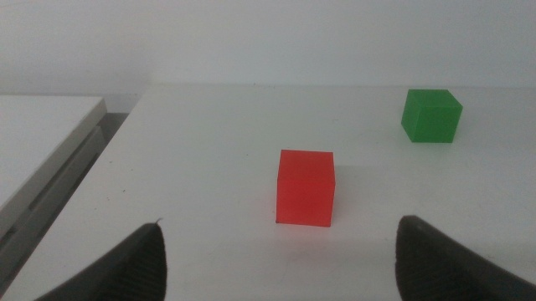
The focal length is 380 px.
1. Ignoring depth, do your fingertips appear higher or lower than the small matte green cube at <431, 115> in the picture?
lower
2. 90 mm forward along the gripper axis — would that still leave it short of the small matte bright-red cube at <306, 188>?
yep
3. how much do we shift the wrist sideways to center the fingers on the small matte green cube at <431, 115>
right: 195 mm
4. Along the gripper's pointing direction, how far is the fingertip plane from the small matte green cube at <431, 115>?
345 mm
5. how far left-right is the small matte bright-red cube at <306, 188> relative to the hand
right: 29 mm
